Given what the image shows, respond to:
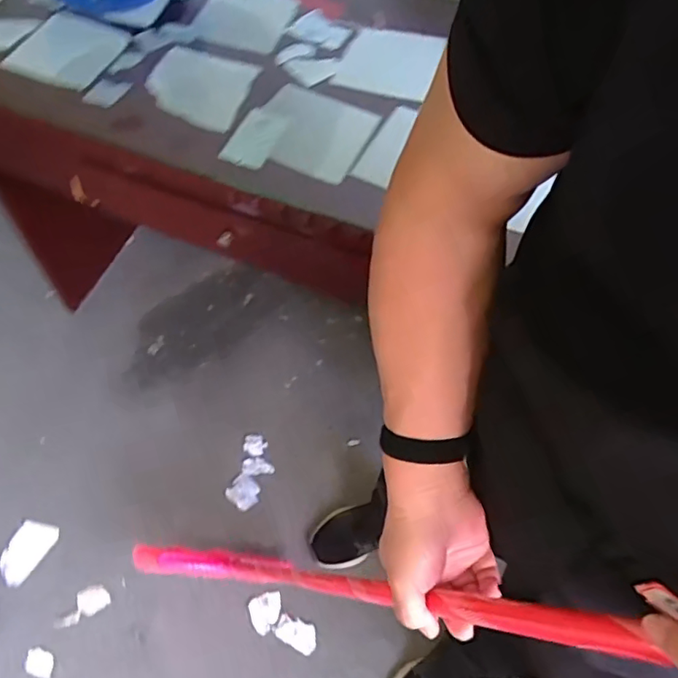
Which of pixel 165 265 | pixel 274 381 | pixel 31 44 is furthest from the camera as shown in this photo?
pixel 165 265

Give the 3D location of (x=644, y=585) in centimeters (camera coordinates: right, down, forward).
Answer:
(17.6, 14.5, 34.6)

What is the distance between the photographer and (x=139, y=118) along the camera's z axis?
85.6cm

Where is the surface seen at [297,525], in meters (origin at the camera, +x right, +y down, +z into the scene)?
(-0.102, 0.432, 1.266)

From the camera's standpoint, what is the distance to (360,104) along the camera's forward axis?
931 mm

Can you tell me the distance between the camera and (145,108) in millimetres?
879

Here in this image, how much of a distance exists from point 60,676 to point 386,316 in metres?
1.176

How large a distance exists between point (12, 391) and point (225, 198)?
3.232 ft

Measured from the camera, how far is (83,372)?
4.974ft

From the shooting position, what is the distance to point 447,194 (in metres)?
0.353

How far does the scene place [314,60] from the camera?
97.1 cm

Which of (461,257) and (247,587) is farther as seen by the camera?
(247,587)

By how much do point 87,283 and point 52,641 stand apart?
3.042 ft

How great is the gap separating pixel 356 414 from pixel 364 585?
86.7cm

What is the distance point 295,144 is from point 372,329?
517 millimetres

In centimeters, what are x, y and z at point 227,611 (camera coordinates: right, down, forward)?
(-24.7, 59.8, 117.3)

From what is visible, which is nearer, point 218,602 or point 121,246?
point 218,602

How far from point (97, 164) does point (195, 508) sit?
0.811m

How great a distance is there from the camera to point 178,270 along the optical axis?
1645 millimetres

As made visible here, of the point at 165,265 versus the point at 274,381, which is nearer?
the point at 274,381

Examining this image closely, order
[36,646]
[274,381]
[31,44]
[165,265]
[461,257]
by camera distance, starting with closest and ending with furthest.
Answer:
[461,257] → [31,44] → [36,646] → [274,381] → [165,265]

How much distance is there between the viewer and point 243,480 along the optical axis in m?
1.322

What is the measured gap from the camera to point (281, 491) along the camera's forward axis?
1.323 m
